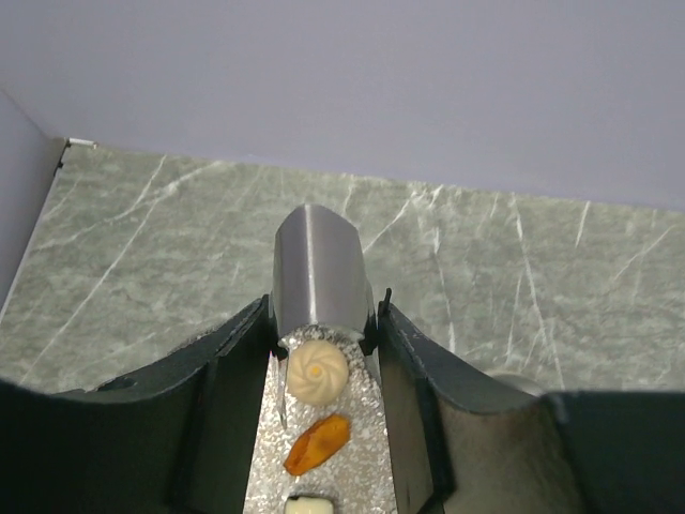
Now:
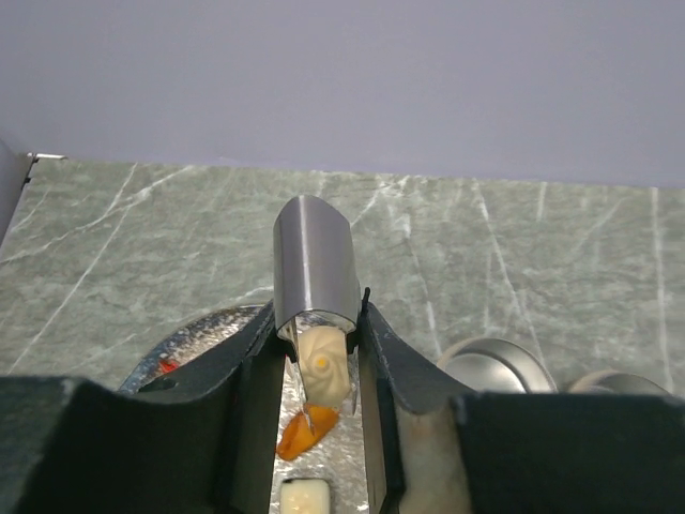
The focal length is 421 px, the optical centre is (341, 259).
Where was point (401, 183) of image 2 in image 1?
[434, 193]
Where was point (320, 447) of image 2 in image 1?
[329, 465]
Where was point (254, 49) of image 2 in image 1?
[289, 53]
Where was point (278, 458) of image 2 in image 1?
[287, 473]
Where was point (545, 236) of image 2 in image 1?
[582, 261]
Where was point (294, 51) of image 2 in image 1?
[331, 58]
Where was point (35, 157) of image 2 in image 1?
[68, 142]
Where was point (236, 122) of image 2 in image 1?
[266, 122]
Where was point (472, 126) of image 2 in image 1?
[515, 142]
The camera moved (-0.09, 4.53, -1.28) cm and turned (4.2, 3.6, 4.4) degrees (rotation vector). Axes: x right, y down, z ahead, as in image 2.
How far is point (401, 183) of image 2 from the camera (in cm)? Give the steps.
Same point in image 1: (434, 193)
Lens distortion: small
With the camera's turn undone = (434, 193) rotated by (-4.2, -3.6, -4.4) degrees = (402, 219)
Disparity in y = 219 - 183 = 36 px
Pixels from centre = 219 - 259 = -40 px
Depth = (focal length · move down - pixels from centre · move ahead) / disparity = (421 · 4.53 - (-40) · (-1.28)) / 36 = (1907.13 - 51.2) / 36 = 1855.93 / 36 = 51.6 cm
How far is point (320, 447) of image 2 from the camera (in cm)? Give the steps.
Same point in image 1: (329, 465)
Lens distortion: small
With the camera's turn undone = (329, 465) rotated by (-4.2, -3.6, -4.4) degrees = (319, 507)
Disparity in y = 507 - 447 = 60 px
Pixels from centre = 507 - 259 = 248 px
Depth = (focal length · move down - pixels from centre · move ahead) / disparity = (421 · 4.53 - 248 · (-1.28)) / 60 = (1907.13 - (-317.44)) / 60 = 2224.57 / 60 = 37.1 cm
